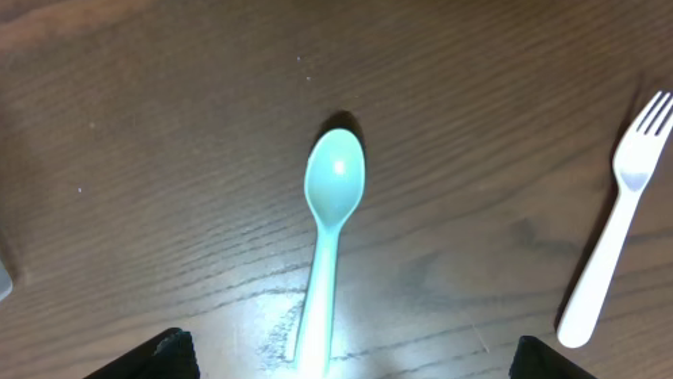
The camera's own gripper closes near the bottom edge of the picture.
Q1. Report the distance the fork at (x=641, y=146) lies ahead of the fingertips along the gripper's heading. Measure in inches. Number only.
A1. 6.5

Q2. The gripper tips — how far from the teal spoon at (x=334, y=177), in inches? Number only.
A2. 6.0

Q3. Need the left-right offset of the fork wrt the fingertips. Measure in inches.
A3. right by 6.4

